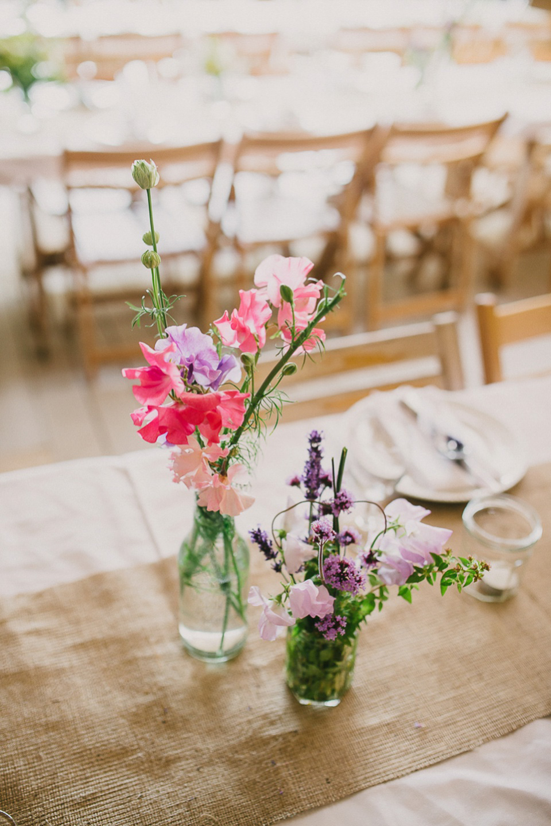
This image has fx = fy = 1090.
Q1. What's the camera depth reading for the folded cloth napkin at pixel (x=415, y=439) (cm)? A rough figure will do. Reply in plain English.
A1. 136 cm or so.

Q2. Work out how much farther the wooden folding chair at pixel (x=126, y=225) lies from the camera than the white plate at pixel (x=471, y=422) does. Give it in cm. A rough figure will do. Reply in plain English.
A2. It's 123 cm deeper.

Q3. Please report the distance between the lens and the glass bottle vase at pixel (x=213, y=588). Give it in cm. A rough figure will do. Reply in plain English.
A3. It's about 109 cm away.

